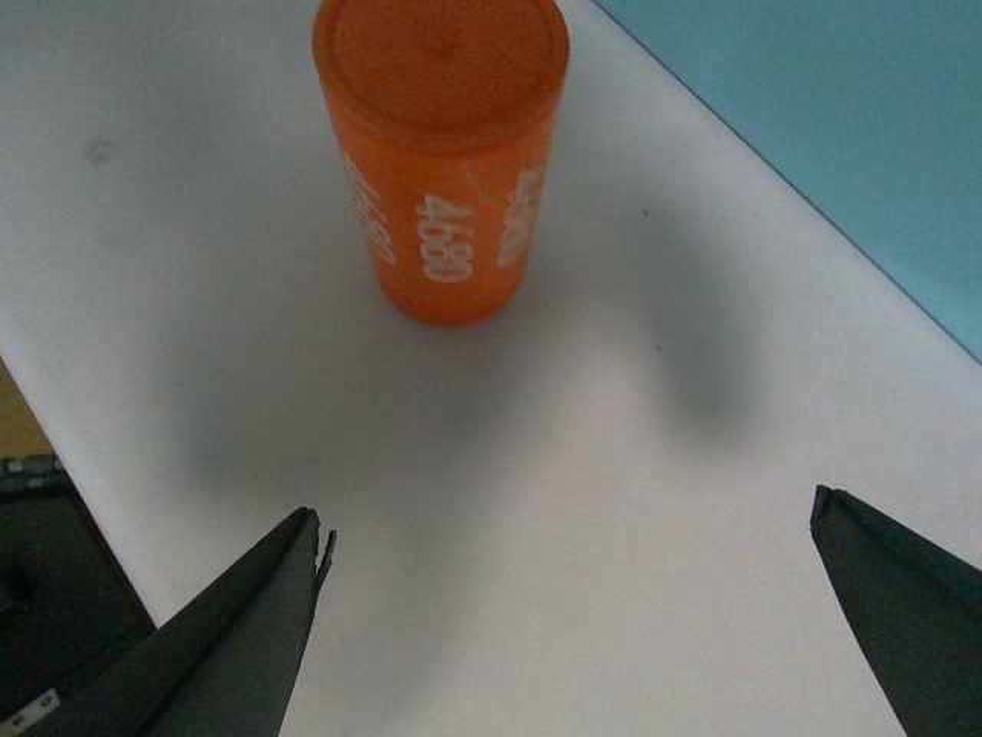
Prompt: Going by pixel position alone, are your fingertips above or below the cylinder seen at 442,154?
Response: Below.

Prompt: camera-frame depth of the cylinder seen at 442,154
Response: 4.2 inches.

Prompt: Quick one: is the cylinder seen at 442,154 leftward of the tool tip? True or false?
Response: True

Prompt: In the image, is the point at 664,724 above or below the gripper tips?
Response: Below.

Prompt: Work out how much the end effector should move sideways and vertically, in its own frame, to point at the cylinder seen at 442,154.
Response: Left by 0.7 inches, up by 2.0 inches.

